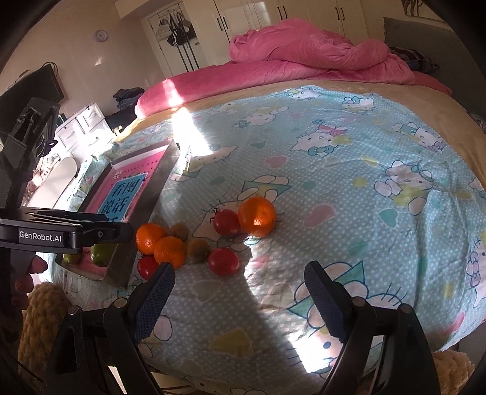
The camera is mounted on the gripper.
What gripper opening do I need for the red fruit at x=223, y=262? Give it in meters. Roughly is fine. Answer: 0.03m
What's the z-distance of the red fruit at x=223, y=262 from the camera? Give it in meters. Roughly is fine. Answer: 0.17m
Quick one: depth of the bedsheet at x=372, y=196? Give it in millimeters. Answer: 175mm
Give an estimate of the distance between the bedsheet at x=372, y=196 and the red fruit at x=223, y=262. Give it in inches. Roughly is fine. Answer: 7in
